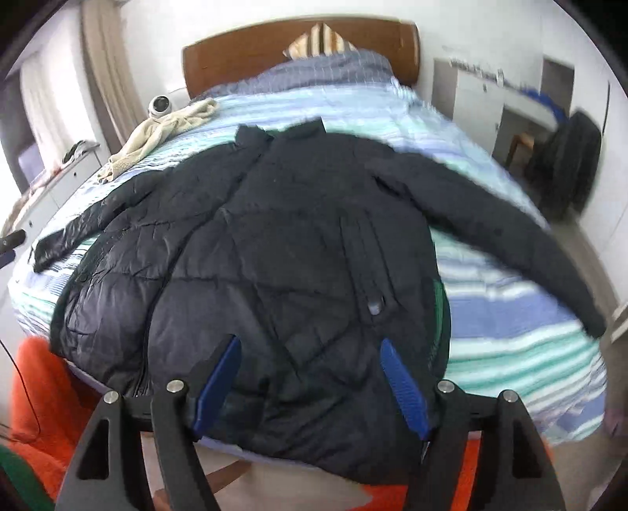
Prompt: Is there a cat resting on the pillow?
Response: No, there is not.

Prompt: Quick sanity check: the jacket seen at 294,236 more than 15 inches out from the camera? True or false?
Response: false

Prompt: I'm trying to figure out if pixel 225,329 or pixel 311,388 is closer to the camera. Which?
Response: pixel 311,388

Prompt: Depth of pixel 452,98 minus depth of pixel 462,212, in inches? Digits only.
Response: 33

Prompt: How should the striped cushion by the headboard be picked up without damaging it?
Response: Grasp it gently by its sides.

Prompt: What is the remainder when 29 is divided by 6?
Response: The remainder is 5.

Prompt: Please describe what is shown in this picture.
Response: A wide-angle view of a bedroom shows a dark garment spread out on a bed with striped bedding, with black and blue gripper fingers in the foreground.

